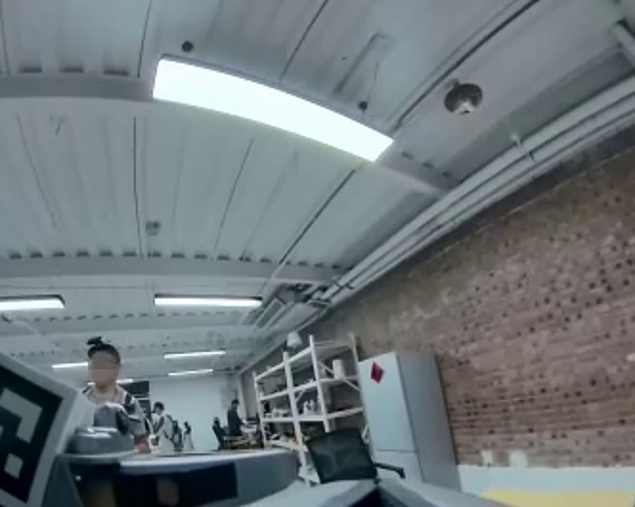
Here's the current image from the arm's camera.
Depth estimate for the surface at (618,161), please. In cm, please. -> 129 cm
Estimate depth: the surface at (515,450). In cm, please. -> 148 cm
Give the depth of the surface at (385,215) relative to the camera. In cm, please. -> 282 cm
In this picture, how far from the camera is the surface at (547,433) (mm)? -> 1318 mm
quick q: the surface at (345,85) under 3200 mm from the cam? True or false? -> True
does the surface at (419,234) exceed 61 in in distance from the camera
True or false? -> True
